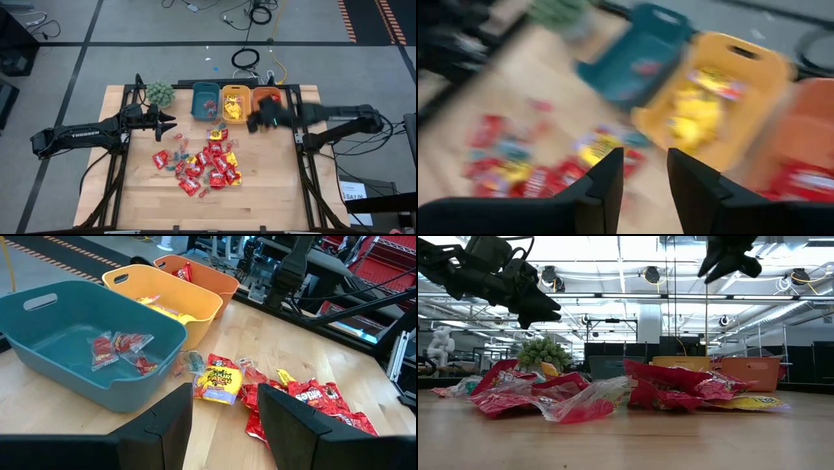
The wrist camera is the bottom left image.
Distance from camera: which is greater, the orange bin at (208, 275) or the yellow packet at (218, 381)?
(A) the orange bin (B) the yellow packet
A
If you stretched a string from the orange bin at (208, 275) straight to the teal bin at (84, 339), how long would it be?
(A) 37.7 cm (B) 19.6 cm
A
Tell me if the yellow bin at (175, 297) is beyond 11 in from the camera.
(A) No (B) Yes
B
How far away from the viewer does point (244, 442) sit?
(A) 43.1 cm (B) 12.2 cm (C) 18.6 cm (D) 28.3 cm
D
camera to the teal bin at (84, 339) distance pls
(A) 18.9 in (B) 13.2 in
B
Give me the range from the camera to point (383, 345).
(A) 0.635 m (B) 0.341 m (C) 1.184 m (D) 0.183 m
A
